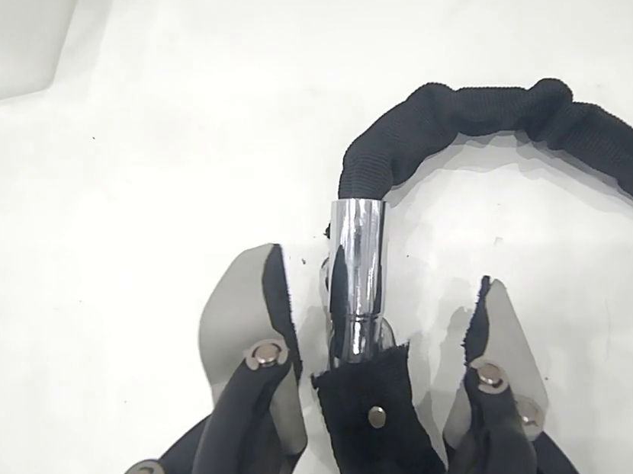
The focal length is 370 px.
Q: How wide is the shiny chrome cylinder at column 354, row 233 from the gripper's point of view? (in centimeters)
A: 1.7 cm
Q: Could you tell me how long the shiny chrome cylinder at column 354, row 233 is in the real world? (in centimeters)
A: About 5.0 cm.
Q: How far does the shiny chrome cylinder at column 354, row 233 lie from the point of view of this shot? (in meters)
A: About 0.113 m from the camera.
